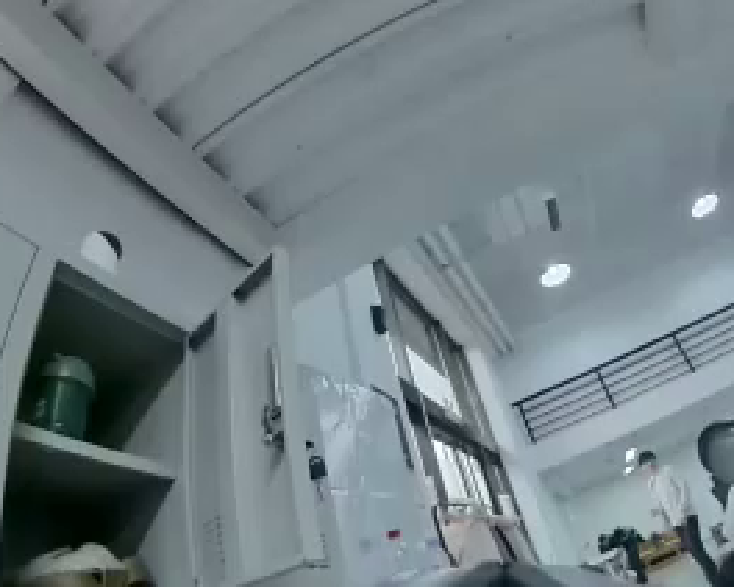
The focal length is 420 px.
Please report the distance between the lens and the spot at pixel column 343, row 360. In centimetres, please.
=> 225.2
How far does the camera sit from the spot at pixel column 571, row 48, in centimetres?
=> 142.4
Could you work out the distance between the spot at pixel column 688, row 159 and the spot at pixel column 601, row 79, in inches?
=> 148.3
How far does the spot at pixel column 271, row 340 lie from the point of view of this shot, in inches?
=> 21.5
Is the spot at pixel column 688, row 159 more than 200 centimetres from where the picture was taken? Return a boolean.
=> True
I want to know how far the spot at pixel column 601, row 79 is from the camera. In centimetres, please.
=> 142.6
